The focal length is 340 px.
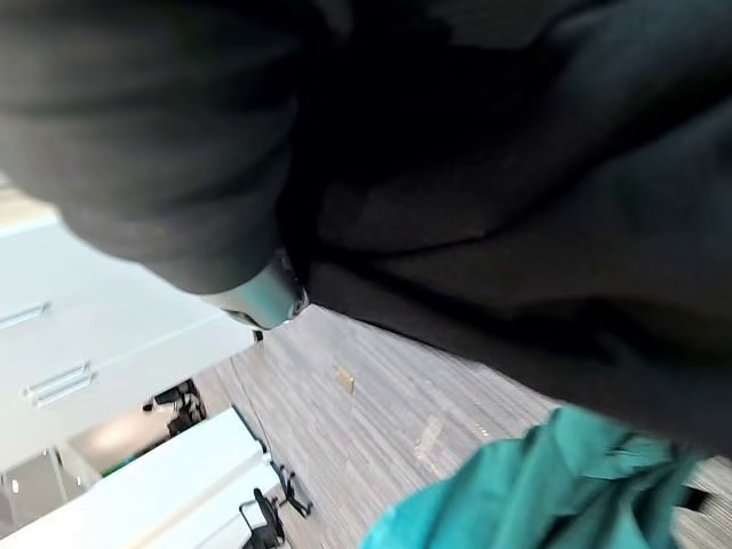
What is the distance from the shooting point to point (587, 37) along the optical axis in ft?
0.193

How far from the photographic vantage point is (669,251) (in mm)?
70

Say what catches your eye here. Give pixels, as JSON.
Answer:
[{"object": "teal cloth", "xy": [539, 492]}, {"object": "black cloth", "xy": [515, 229]}]

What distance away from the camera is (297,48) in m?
0.050

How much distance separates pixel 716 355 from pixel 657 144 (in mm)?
45

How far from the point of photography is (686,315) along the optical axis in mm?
68

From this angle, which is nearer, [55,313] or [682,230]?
[682,230]

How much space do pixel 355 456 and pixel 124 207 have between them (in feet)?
5.176

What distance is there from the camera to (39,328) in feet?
3.107

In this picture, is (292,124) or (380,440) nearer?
(292,124)

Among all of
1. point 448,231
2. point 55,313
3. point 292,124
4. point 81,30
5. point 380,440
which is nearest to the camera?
point 81,30

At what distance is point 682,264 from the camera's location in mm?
70

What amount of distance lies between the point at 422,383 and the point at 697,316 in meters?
1.116

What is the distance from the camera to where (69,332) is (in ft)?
3.257

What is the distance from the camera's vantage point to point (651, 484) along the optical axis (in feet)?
0.603

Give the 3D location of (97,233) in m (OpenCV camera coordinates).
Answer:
(-0.046, -0.010, 0.061)

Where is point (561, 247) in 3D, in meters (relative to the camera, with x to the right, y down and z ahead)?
(0.045, -0.009, 0.076)
